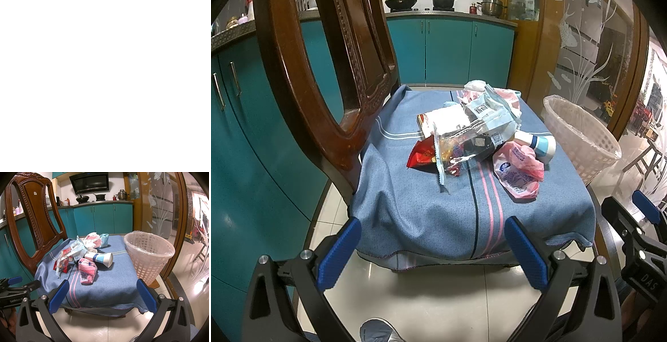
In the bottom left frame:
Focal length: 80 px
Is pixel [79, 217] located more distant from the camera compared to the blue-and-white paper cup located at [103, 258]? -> Yes.
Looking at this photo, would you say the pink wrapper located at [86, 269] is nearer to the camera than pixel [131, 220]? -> Yes.
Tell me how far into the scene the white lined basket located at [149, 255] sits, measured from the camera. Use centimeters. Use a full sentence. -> The white lined basket located at [149, 255] is at a depth of 26.2 cm.
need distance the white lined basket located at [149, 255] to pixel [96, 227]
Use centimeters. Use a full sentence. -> The direct distance between the white lined basket located at [149, 255] and pixel [96, 227] works out to 156.0 cm.
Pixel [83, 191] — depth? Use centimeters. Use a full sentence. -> Looking through the camera, pixel [83, 191] is about 148.7 cm away.
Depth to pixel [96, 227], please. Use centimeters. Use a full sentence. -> Looking through the camera, pixel [96, 227] is about 165.2 cm away.
